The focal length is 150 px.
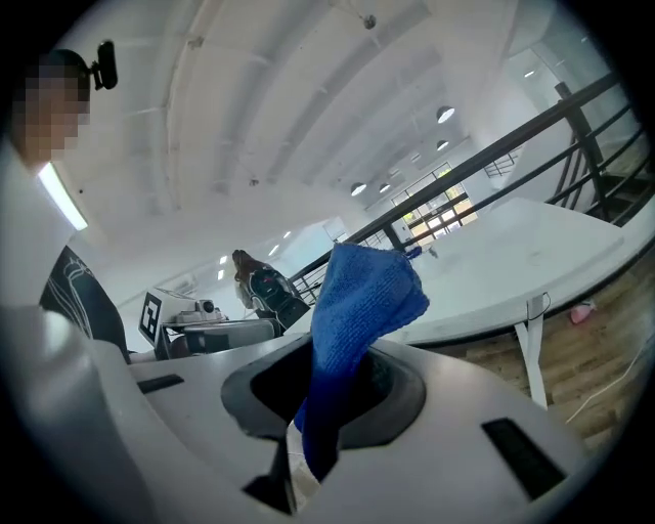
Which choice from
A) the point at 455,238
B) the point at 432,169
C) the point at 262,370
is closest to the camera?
the point at 262,370

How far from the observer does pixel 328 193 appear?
5.11 meters

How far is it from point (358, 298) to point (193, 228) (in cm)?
393.6

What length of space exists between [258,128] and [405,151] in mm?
4975

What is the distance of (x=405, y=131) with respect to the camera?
3.78m

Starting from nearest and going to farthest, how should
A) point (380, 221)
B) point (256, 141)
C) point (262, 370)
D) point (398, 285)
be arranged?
1. point (262, 370)
2. point (398, 285)
3. point (380, 221)
4. point (256, 141)

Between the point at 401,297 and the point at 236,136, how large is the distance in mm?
3402

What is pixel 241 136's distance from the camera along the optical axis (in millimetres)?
2130

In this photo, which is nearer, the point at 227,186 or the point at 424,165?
the point at 227,186

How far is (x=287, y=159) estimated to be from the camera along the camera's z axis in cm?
335.7

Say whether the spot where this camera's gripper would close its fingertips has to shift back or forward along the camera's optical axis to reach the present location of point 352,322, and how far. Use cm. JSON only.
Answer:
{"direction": "back", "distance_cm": 2.5}

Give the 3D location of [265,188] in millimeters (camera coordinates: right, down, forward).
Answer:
(-1604, -1829, 3626)

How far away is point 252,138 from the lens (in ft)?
7.65

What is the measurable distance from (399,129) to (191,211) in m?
5.96

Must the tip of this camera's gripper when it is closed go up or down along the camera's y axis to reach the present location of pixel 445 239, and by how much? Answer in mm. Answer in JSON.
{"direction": "up", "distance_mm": 157}

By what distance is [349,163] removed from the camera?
4.46m

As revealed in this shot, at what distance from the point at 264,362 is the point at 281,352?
0.48 inches

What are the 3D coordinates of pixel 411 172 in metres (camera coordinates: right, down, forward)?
(3.243, -3.387, 5.107)

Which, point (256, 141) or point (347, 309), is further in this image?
point (256, 141)

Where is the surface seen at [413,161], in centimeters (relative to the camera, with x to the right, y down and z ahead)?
(316.7, -364.4, 472.2)

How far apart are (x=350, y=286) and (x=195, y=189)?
3.74 m

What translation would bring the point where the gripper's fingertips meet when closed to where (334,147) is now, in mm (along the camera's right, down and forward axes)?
(174, -3115, 3589)

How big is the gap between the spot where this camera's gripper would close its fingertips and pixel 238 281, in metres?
1.52

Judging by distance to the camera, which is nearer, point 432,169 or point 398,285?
point 398,285

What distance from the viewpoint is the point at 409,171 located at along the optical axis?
5093mm

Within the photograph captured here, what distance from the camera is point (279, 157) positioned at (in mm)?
3185

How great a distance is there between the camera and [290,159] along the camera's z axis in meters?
3.40
